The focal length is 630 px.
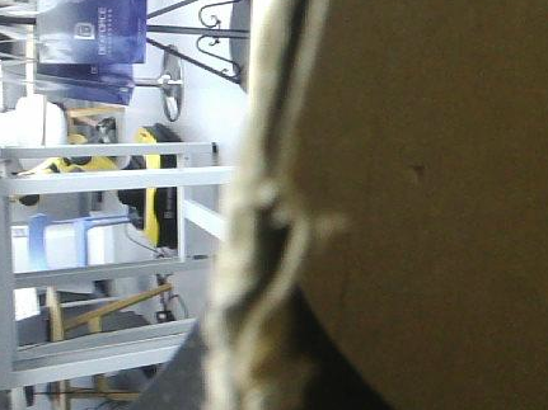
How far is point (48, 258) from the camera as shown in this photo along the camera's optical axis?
3372 millimetres

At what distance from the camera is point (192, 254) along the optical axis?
103.58 inches

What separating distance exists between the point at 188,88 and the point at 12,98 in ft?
3.71

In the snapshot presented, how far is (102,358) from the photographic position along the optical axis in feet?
5.39

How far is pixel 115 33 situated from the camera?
2.01 meters

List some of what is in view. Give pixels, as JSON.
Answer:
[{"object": "board", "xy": [464, 138]}]

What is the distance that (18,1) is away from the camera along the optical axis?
6.504 feet

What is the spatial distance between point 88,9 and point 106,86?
0.30 m

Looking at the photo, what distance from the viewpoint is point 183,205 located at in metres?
2.57

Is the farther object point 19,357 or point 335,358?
point 19,357

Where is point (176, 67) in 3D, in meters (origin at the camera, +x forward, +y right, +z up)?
(3.029, -0.480, 0.674)

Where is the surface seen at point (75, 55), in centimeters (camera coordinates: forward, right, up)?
(201.6, -64.9, 49.1)

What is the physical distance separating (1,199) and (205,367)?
1.71 m

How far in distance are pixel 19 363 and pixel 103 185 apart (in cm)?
49.7

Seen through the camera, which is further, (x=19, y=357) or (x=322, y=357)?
(x=19, y=357)

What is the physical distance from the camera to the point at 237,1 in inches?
90.77

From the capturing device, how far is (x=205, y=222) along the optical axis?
239.8 centimetres
